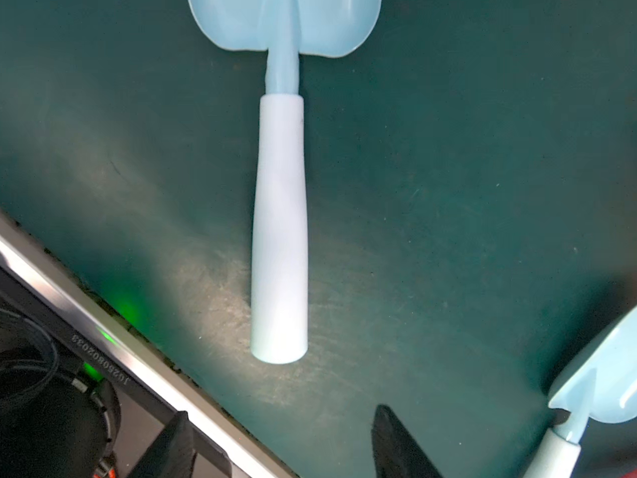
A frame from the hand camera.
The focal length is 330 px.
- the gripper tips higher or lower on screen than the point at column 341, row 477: higher
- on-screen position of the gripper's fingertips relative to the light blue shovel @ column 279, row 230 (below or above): below
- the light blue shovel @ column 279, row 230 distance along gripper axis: 4.8 cm
